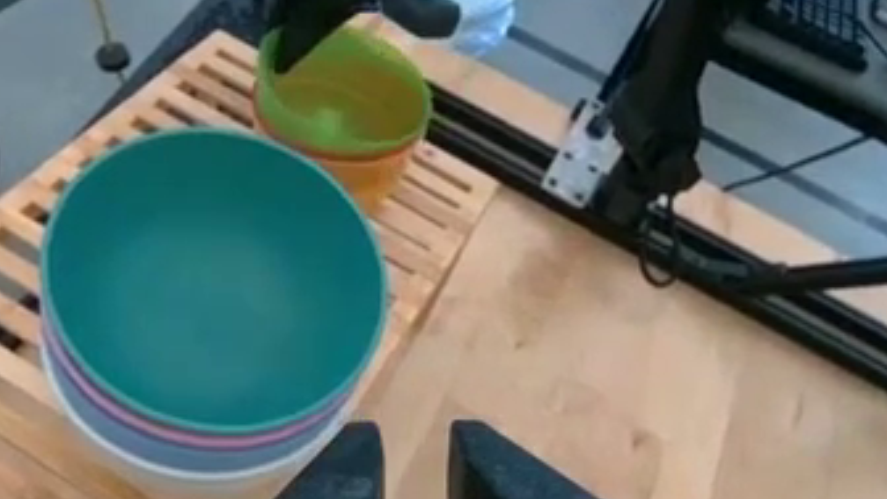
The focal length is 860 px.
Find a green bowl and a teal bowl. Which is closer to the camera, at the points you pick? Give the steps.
Green bowl: at (347, 104), depth ≈ 60.9 cm
Teal bowl: at (212, 273), depth ≈ 41.9 cm
Comparison: 41.9 < 60.9
Closer: teal bowl
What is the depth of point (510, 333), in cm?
78.2
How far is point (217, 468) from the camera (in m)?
0.364
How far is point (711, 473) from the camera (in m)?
0.739
